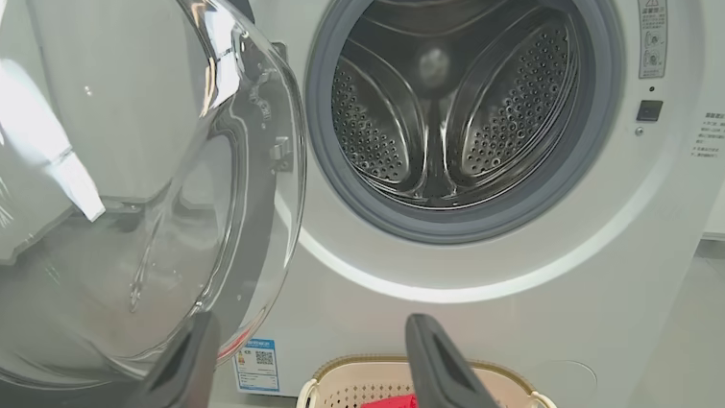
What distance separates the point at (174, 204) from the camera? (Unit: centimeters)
Roughly 29.2 centimeters
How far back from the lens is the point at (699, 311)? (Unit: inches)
Roughly 37.2 inches
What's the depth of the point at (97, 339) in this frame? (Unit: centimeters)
Roughly 25.8 centimeters
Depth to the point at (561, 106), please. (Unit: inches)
Roughly 20.2 inches
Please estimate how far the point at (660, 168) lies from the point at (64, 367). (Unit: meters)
Roughly 0.541 meters
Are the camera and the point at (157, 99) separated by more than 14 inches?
No
